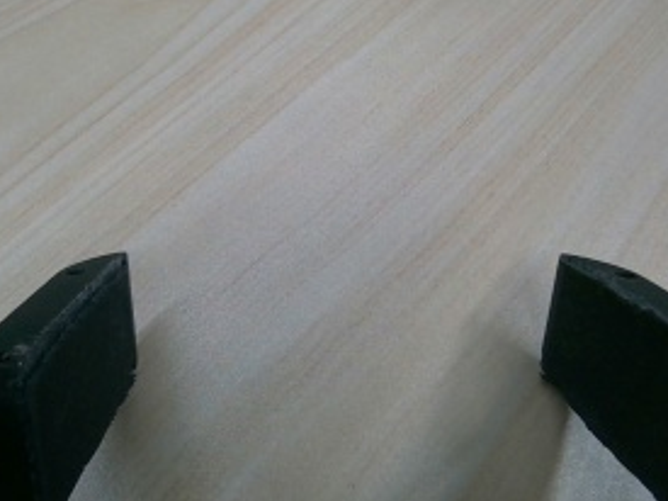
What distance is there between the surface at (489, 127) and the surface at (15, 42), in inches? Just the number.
5.1
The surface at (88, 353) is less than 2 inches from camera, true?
nope
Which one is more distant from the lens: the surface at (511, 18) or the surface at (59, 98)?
surface at (511, 18)
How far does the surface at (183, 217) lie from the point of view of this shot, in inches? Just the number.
4.5
